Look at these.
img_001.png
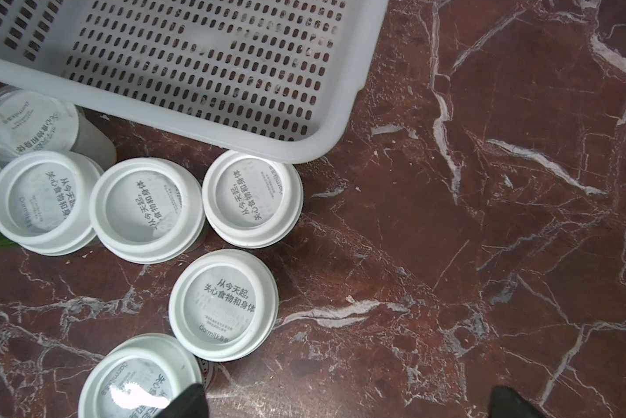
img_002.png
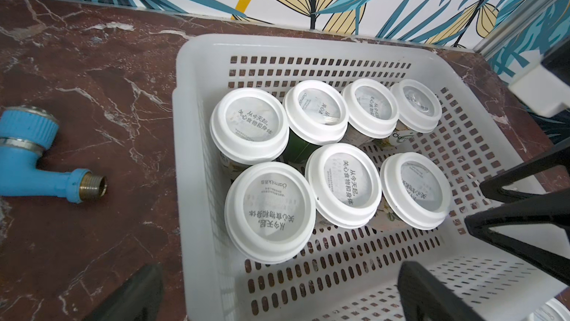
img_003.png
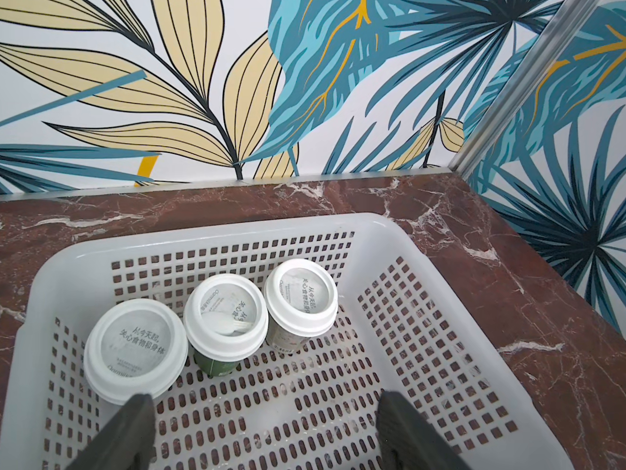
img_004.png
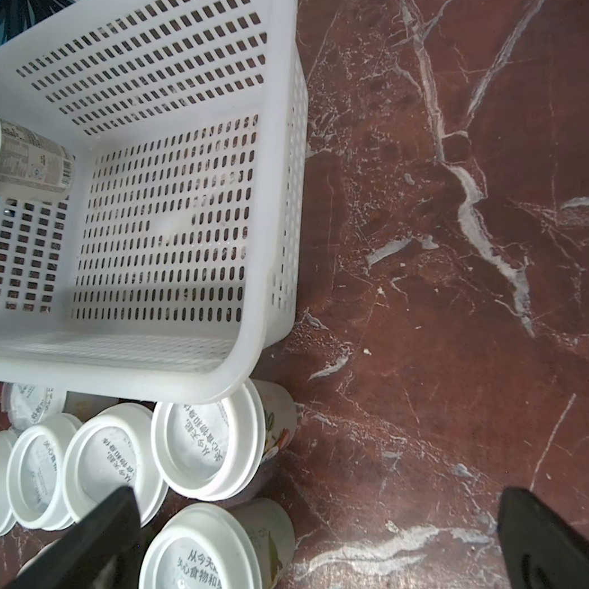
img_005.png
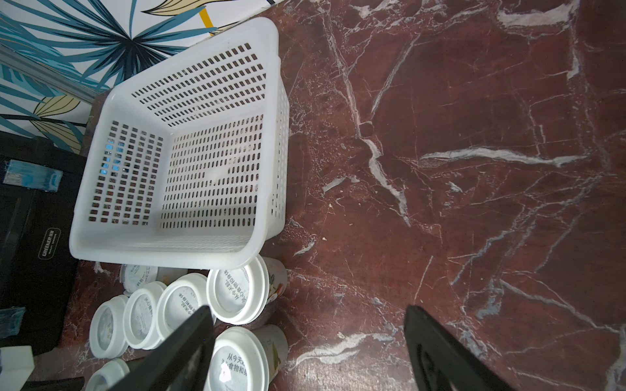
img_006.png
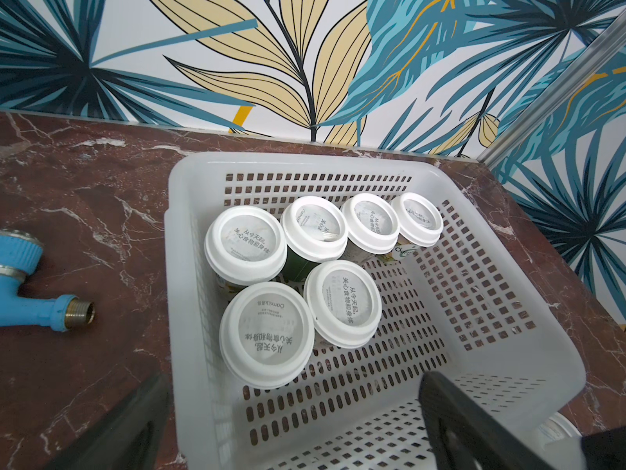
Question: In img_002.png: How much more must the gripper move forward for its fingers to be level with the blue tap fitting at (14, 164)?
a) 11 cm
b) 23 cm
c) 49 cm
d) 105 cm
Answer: a) 11 cm

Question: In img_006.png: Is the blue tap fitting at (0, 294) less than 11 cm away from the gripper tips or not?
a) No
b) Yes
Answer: a) No

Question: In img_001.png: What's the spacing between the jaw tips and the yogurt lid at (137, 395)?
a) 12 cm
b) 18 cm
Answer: b) 18 cm

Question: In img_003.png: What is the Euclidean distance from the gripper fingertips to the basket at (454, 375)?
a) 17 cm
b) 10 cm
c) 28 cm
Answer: c) 28 cm

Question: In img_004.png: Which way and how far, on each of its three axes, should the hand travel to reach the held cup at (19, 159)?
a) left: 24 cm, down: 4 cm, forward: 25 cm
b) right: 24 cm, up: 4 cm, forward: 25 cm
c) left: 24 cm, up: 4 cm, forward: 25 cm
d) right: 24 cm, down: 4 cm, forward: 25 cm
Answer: c) left: 24 cm, up: 4 cm, forward: 25 cm

